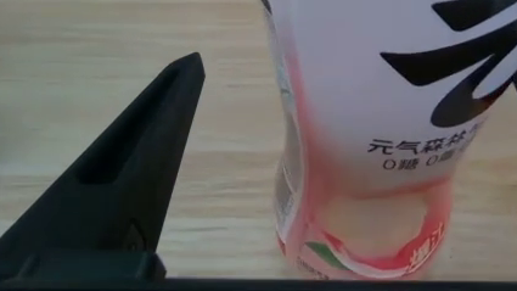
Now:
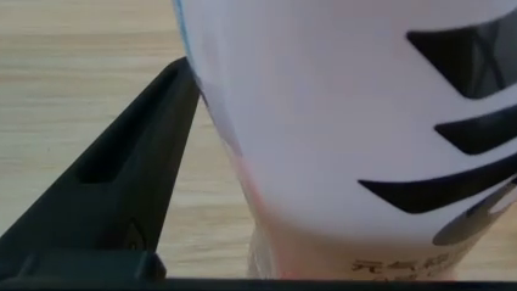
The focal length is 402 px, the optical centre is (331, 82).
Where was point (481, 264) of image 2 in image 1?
[475, 210]
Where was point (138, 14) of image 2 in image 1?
out of view
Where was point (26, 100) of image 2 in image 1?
[69, 57]
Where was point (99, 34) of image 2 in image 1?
[132, 3]
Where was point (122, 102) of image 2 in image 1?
[154, 62]
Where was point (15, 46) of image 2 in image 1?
[56, 11]
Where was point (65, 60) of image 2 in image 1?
[102, 24]
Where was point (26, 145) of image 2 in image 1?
[71, 95]
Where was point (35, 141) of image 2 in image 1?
[79, 93]
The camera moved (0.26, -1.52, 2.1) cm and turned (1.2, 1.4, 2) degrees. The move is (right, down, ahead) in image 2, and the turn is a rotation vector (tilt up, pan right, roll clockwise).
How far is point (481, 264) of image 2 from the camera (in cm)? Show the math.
In image 1: (475, 210)
Lens distortion: small
Without the rotation = (475, 210) rotated by (-1.2, -1.4, -2) degrees = (469, 213)
Parallax in y = 213 - 264 = -51 px
Pixels from centre = 213 - 82 = 131 px
Depth = (focal length * move down - pixels from centre * move ahead) / parallax = (402 * (-1.52) - 131 * 2.1) / (-51) = (-611.04 - 275.1) / (-51) = -886.14 / (-51) = 17.4 cm
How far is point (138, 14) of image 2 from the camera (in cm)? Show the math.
In image 1: out of view, so can't triangulate
Depth by eye: about 30.5 cm
